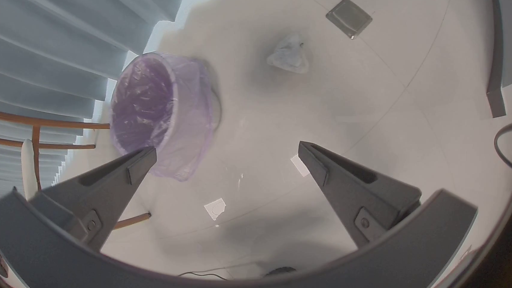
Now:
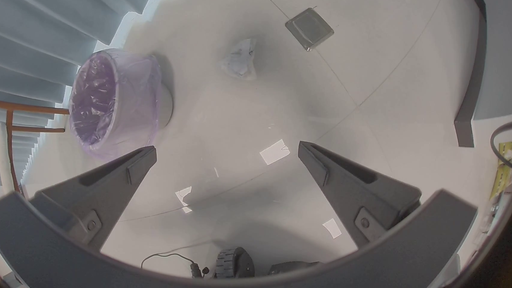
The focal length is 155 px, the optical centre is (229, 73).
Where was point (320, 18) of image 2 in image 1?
[357, 6]
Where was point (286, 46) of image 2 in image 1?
[331, 37]
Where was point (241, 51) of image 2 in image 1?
[291, 44]
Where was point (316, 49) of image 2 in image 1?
[359, 36]
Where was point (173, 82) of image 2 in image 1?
[219, 85]
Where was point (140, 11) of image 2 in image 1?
[172, 19]
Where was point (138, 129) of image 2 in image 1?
[195, 134]
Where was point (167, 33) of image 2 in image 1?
[205, 37]
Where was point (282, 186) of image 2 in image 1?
hidden
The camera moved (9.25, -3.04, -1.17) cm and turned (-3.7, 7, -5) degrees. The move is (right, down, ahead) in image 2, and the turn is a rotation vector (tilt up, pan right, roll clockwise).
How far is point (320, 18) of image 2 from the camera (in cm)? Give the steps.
In image 1: (357, 6)
Lens distortion: too large to triangulate
Depth: about 44.1 cm
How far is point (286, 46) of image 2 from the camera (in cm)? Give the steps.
In image 1: (331, 37)
Lens distortion: too large to triangulate
Depth: about 44.8 cm
